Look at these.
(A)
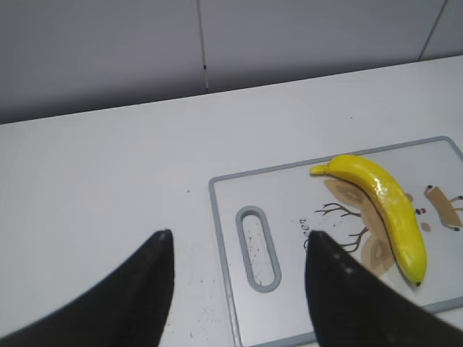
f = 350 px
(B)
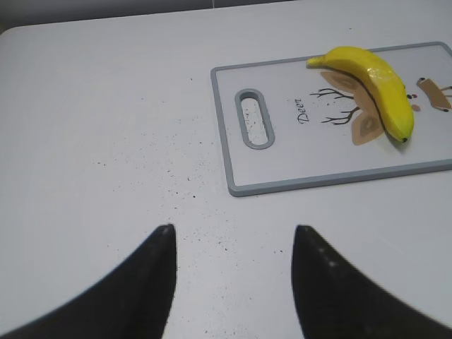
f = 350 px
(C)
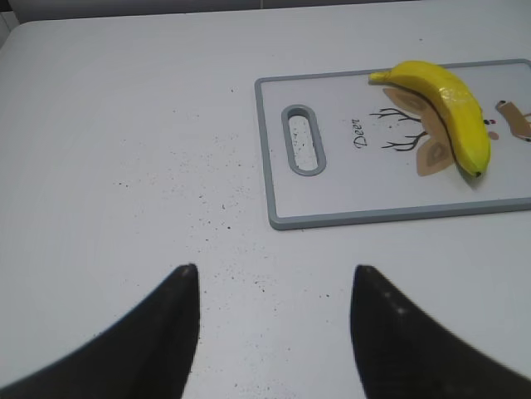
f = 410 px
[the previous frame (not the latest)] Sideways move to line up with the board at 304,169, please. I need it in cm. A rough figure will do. right 8
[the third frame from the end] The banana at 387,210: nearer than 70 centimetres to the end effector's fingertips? yes
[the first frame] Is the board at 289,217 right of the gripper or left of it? right
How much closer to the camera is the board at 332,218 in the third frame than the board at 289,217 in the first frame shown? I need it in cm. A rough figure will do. 7
